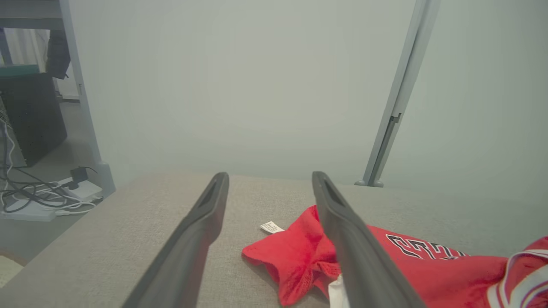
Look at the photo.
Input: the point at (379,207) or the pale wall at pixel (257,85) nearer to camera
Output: point at (379,207)
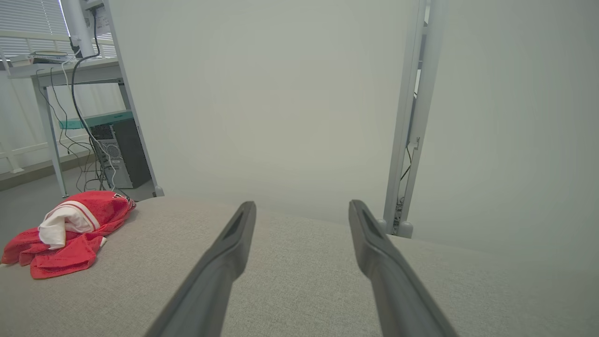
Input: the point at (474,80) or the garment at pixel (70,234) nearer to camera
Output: garment at pixel (70,234)
